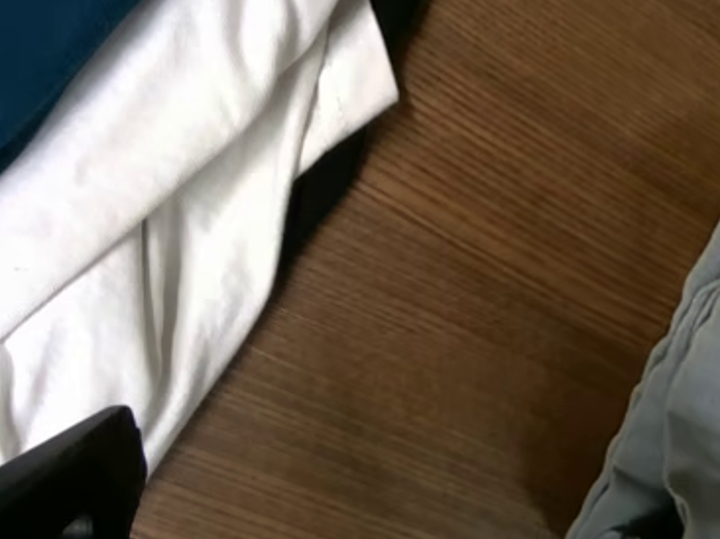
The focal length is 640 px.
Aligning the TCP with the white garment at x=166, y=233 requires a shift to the left.
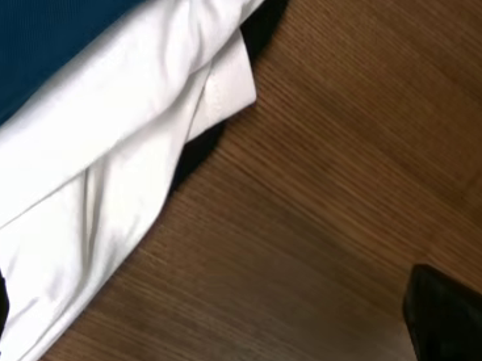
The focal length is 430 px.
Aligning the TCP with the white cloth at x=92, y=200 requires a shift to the left.
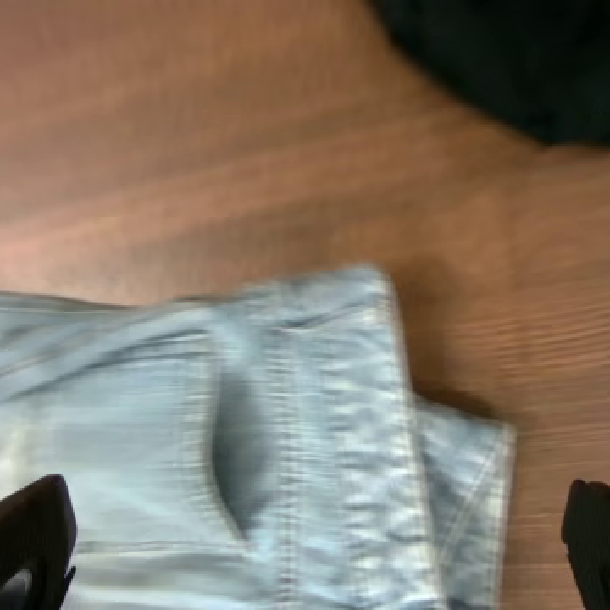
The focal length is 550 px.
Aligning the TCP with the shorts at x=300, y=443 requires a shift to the left.
